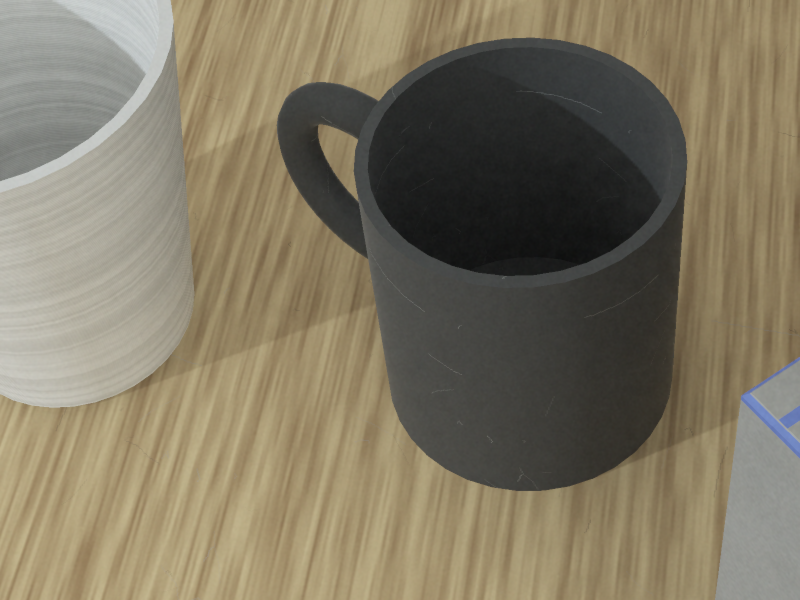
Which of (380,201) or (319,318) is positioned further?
(319,318)

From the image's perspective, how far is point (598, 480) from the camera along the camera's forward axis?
0.400 metres

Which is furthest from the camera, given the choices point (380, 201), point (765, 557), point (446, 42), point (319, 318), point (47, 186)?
point (446, 42)

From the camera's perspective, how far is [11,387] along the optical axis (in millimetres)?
419

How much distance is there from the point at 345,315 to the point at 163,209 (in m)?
0.067

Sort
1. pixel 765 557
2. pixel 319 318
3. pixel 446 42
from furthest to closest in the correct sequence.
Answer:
pixel 446 42 → pixel 319 318 → pixel 765 557

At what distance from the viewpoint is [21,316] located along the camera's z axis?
383mm

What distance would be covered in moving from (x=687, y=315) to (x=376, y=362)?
0.079 meters

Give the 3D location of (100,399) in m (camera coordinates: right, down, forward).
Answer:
(-0.075, 0.025, 0.425)

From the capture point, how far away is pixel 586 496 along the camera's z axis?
1.304ft

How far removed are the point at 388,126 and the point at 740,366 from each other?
110 millimetres

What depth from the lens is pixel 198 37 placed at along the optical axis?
502 mm

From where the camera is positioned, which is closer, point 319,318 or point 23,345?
point 23,345

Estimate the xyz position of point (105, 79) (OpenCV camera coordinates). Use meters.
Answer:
(-0.073, -0.054, 0.419)

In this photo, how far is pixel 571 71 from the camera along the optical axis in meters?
0.379

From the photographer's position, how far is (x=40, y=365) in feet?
1.327

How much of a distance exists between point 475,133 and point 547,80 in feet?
0.076

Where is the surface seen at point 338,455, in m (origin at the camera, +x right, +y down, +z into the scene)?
(-0.015, 0.038, 0.410)

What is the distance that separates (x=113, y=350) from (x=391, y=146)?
87mm

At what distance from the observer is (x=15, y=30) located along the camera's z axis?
41.4 centimetres

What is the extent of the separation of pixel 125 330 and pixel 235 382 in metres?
0.035

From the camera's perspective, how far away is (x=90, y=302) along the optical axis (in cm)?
38.7
